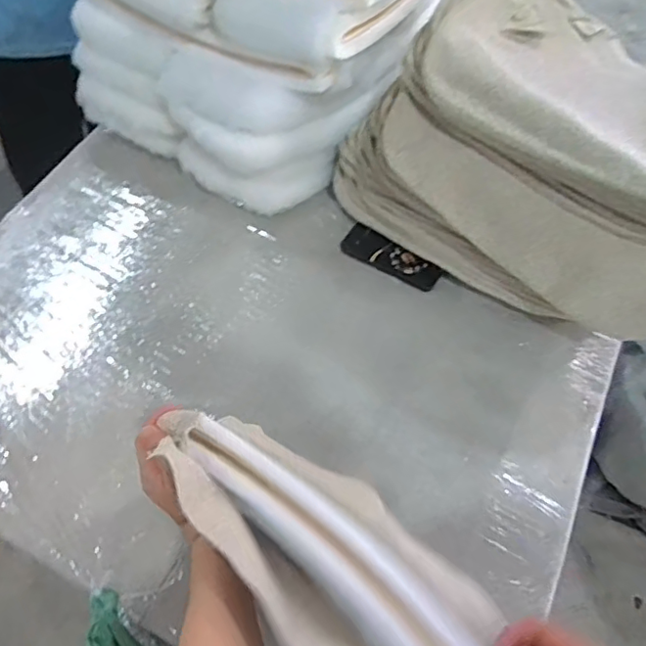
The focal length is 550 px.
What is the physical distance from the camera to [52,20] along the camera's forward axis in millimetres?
1073

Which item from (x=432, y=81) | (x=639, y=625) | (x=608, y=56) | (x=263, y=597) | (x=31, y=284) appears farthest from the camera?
(x=639, y=625)

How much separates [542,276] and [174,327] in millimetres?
532

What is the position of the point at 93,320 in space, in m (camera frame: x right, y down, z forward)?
(-0.363, -0.003, 0.862)

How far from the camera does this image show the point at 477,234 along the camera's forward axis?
750 mm

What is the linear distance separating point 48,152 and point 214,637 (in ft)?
3.797

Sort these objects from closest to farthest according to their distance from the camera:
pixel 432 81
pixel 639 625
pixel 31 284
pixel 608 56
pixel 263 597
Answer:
pixel 263 597, pixel 432 81, pixel 608 56, pixel 31 284, pixel 639 625

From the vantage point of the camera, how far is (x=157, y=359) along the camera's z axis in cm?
81.7

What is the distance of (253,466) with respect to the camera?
20.47 inches

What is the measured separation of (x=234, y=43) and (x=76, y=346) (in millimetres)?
494

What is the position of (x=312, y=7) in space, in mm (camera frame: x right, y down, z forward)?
(-13, -380, 697)

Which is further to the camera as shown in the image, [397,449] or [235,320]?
[235,320]

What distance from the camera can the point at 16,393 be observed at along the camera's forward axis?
0.776 m

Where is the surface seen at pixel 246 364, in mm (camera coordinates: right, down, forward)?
(-114, 62, 810)

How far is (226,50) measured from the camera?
806mm

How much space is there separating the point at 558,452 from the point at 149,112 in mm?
817

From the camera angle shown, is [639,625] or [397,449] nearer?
[397,449]

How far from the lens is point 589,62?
0.780 m

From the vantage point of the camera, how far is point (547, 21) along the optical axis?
0.768 m

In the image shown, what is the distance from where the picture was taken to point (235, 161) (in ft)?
2.947

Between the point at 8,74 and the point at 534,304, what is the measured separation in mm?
1102

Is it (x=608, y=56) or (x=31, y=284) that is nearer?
(x=608, y=56)

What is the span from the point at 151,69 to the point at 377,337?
1.739ft
